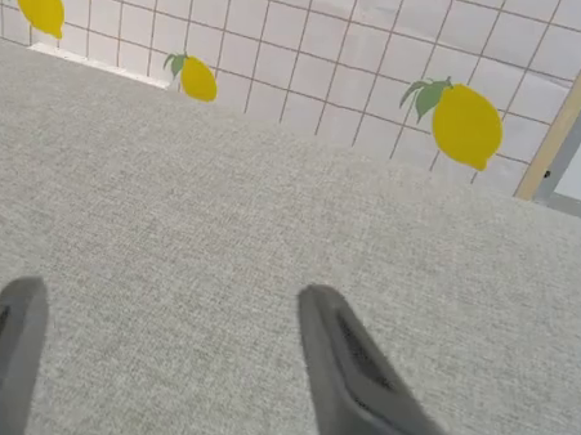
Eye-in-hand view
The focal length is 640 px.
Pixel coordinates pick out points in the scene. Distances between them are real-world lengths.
Straight-line distance, pixel <514, 149> to pixel <191, 50>: 41.0 centimetres.
Straight-line distance, pixel <81, 113> to pixel <273, 165>: 8.9 centimetres.
Straight-line distance, pixel <313, 169> to pixel <103, 102>: 10.2 centimetres.
Measured from the camera, pixel <191, 50> is 84.4 centimetres away.
Seen from the camera, pixel <345, 23> lies at a depth of 78.0 centimetres.
The z-distance from the camera to pixel <81, 113> is 27.6 centimetres.
The camera sees pixel <103, 102> at a depth of 29.1 centimetres.
